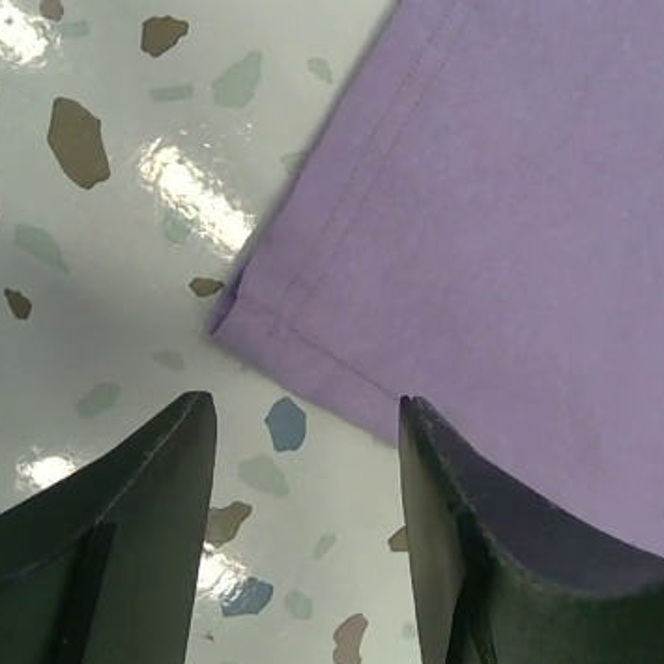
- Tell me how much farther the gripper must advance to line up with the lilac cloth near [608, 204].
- Around 10.2 cm to go.
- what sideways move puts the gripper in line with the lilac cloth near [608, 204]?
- 9.7 cm to the right, approximately.
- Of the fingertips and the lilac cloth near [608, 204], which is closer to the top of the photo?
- The lilac cloth near [608, 204] is nearer the top of the photo than the fingertips.
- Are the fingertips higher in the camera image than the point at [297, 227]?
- No.
